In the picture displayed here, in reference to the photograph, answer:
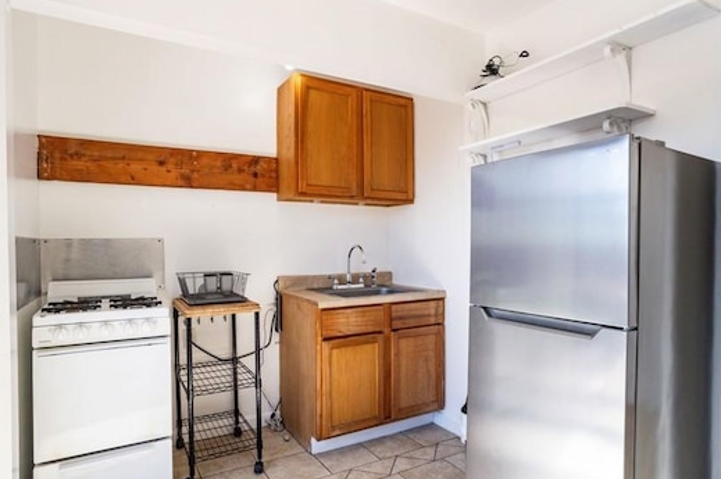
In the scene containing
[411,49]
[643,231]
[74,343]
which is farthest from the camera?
[411,49]

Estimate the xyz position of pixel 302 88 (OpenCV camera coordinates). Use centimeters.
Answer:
(-38, -97, 279)

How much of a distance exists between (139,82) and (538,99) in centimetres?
233

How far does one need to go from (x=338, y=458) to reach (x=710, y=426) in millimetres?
1809

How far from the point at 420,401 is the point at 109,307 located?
1.96m

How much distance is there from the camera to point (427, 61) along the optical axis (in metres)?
2.42

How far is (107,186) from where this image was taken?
2.55m

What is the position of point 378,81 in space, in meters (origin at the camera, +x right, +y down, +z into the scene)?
(0.09, -0.83, 2.29)

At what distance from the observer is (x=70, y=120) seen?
2.44 m

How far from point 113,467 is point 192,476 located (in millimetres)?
442

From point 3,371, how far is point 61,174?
1.30m

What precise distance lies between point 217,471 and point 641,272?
7.51ft

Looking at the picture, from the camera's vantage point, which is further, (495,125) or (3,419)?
(495,125)

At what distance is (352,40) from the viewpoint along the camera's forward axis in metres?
2.16

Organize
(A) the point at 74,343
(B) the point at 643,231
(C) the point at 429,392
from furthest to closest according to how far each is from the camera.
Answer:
(C) the point at 429,392 > (A) the point at 74,343 > (B) the point at 643,231

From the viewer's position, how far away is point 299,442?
274 cm

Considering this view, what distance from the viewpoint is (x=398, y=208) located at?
3.43m

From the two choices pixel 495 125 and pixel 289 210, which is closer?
pixel 495 125

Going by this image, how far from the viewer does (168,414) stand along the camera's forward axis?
2.03 metres

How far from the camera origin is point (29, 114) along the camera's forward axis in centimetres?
214

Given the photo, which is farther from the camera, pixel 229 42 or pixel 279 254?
pixel 279 254

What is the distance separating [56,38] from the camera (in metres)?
2.40

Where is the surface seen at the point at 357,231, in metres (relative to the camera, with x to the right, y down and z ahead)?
(-0.02, -0.06, 3.41)
